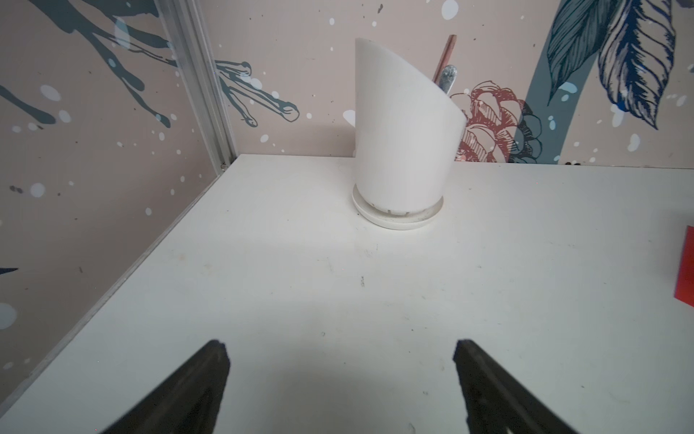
<question>In the approach direction, what's the distance between the fingertips and the white cup at column 410, row 122, in inches? Round it. Digits only.</question>
<answer>6</answer>
<question>Which way should I jog the tool to line it up with the white cup at column 410, row 122, left or right?</question>
<answer>right</answer>
<question>camera image wise should i go up or down to be aiming at the white cup at column 410, row 122</question>
<answer>up</answer>
